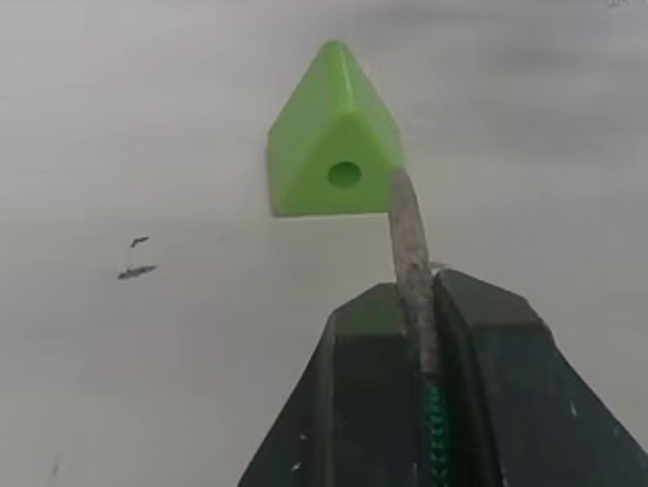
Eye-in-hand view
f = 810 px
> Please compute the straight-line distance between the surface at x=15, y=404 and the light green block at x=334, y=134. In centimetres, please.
8.0 centimetres
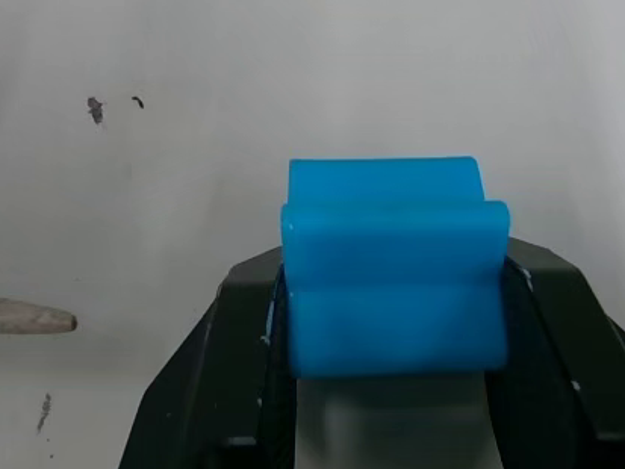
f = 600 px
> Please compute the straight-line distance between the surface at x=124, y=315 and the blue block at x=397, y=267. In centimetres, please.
5.2 centimetres
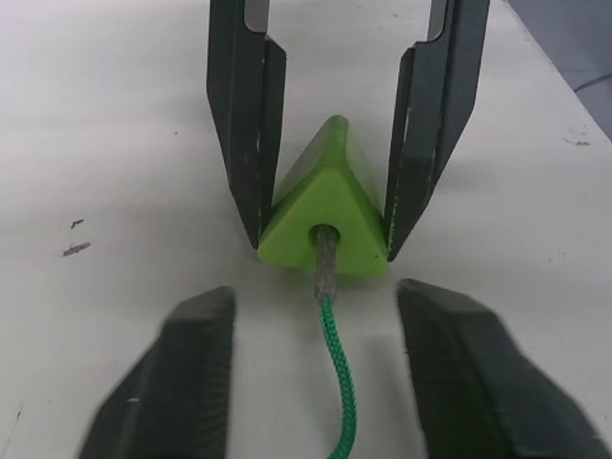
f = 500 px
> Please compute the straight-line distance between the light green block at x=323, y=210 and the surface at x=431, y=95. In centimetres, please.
3.4 centimetres
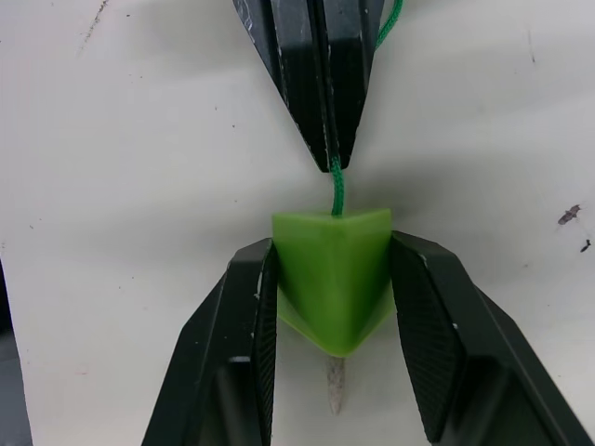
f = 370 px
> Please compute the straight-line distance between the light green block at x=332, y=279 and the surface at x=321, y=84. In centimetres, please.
4.5 centimetres
